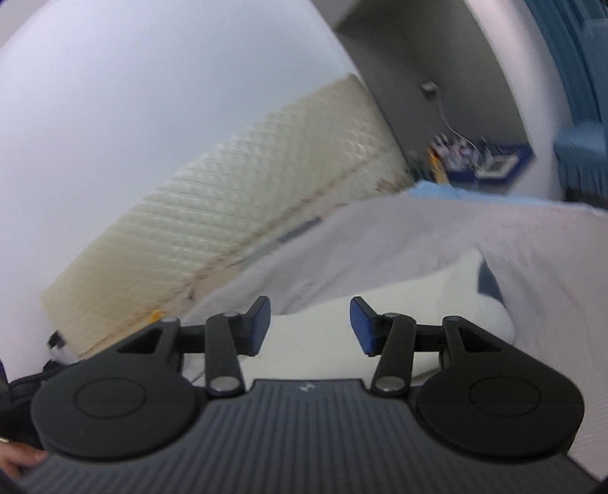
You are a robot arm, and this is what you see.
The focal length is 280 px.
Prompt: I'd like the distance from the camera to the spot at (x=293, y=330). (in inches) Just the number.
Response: 21.1

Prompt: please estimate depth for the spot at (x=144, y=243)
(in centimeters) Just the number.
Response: 98.1

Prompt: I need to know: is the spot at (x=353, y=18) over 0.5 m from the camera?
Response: yep

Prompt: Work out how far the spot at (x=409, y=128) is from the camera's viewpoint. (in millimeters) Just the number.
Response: 1183

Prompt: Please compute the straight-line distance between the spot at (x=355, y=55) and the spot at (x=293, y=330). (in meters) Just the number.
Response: 1.171

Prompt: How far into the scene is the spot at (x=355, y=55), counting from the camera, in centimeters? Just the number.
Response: 108.2

